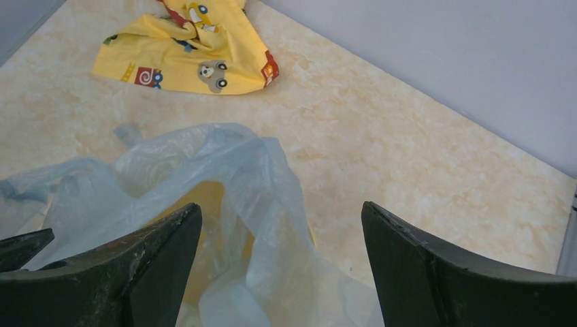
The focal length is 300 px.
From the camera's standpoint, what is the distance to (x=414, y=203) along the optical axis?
22.50 inches

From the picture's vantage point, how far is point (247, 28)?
1.918 feet

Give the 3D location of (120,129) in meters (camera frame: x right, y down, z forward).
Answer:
(-0.304, -0.065, 0.528)

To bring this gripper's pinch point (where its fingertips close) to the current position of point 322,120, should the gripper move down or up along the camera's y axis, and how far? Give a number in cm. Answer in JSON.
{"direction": "up", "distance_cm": 11.0}

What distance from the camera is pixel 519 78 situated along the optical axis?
0.499 metres

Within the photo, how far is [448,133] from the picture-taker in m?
0.618

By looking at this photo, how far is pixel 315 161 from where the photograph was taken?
56.4cm

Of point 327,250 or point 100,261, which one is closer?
point 100,261

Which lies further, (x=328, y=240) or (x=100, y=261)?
(x=328, y=240)

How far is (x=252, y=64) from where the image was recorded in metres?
0.583

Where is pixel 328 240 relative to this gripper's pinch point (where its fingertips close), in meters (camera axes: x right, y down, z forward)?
(0.076, 0.114, 0.384)

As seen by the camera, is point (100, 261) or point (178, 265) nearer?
point (100, 261)

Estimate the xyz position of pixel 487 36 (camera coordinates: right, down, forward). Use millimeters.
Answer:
(317, -205, 463)

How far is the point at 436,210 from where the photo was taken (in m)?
0.574

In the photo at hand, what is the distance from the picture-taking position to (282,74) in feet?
1.959

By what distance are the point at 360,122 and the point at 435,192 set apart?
0.665 ft

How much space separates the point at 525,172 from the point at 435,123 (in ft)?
0.730

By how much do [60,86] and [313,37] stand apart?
0.497 meters

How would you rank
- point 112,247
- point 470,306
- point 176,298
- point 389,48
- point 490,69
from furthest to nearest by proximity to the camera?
point 389,48, point 490,69, point 176,298, point 112,247, point 470,306

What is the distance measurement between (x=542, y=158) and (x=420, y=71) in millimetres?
337

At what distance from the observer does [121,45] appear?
0.561 metres

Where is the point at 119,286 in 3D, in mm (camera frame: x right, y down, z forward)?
(-44, 31, 75)

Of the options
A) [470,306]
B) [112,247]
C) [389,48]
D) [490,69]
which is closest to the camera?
[470,306]

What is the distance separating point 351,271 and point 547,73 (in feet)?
1.503

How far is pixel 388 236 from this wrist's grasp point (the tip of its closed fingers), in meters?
0.056

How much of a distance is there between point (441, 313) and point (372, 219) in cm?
6.0

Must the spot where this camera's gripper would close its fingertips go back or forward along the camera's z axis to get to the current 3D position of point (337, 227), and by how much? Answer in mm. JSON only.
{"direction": "forward", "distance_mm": 391}
